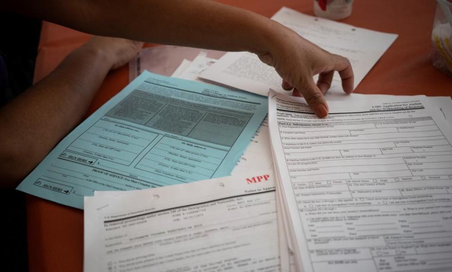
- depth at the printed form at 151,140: 17.9 in
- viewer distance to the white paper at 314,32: 24.0 in
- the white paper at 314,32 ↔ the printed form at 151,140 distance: 11.7 in
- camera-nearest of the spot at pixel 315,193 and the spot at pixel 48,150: the spot at pixel 315,193
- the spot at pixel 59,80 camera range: 20.0 in
